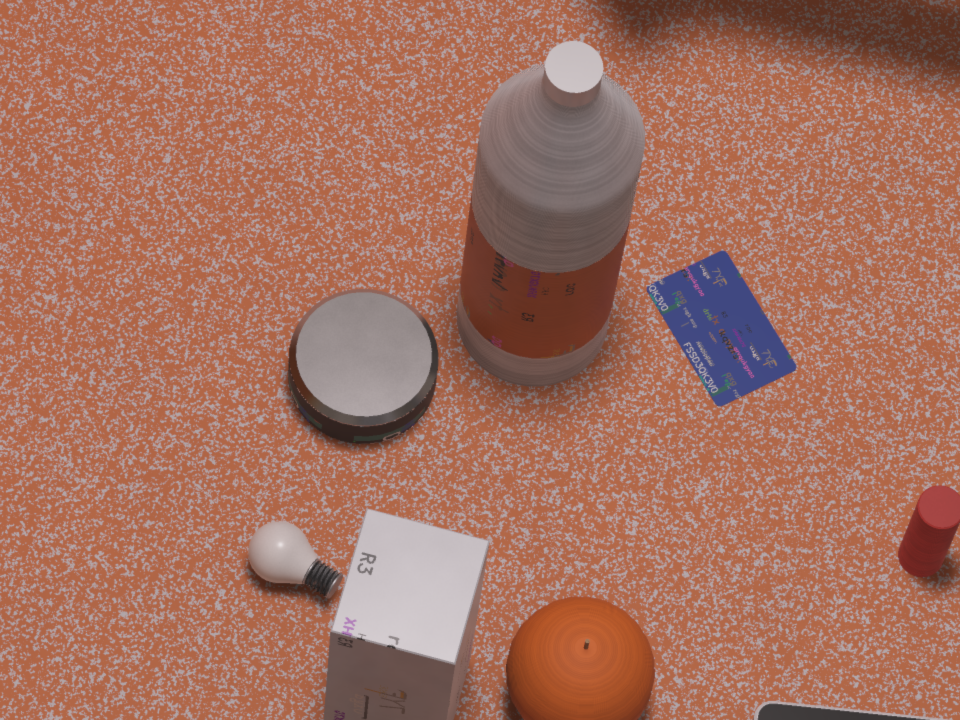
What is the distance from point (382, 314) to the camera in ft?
8.081

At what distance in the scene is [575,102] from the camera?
2.227m

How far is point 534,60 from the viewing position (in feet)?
8.446

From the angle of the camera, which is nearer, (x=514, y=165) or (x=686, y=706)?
(x=514, y=165)

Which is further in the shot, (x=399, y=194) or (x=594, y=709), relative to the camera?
(x=399, y=194)

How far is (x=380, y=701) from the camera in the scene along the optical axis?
90.70 inches

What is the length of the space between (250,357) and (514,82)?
0.949 ft

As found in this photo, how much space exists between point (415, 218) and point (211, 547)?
238 mm

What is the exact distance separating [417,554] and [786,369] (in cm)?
34.3

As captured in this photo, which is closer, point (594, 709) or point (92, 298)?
point (594, 709)

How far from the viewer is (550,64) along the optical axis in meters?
2.222

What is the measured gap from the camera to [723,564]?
2451 millimetres

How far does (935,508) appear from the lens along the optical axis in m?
2.390

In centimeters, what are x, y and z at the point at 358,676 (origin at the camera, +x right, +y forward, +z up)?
(-6.4, 227.7, -16.6)

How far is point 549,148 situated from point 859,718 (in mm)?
388

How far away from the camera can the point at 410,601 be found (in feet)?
7.336

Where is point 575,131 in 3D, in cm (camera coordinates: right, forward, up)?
(5.0, 224.6, 11.9)
